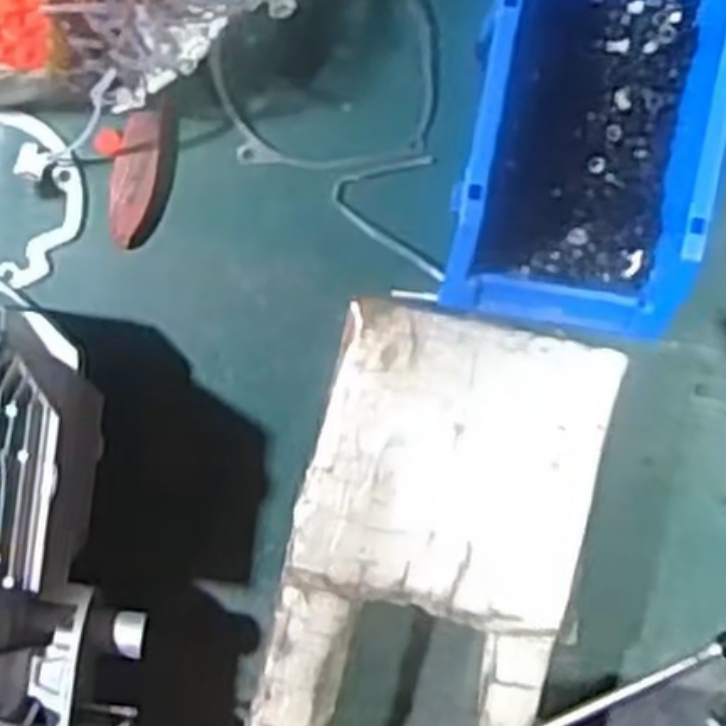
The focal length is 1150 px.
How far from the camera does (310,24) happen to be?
0.626 m

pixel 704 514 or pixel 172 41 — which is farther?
pixel 704 514

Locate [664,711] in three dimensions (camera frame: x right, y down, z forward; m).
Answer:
(0.167, 0.195, 0.667)

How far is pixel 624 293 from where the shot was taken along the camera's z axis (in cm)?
60.8

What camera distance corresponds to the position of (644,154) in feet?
2.006

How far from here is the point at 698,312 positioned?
0.638 m

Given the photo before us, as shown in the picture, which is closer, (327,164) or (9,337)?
(9,337)

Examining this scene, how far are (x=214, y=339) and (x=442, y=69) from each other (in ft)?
0.621

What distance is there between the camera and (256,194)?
0.635 metres

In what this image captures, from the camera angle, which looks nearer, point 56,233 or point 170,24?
point 170,24

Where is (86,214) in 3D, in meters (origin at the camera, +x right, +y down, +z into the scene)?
(-0.153, -0.083, 0.630)

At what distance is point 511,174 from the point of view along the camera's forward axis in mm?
605

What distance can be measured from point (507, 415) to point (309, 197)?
0.532 ft

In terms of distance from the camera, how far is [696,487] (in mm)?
648

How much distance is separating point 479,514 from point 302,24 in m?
0.276

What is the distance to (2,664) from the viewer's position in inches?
21.86

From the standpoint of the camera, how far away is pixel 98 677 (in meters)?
0.643

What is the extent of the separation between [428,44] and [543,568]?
0.917 ft

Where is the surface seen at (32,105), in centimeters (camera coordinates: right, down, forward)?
(-18.2, -14.3, 62.4)

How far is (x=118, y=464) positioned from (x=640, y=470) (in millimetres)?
289

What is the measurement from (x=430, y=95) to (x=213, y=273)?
15.1 cm
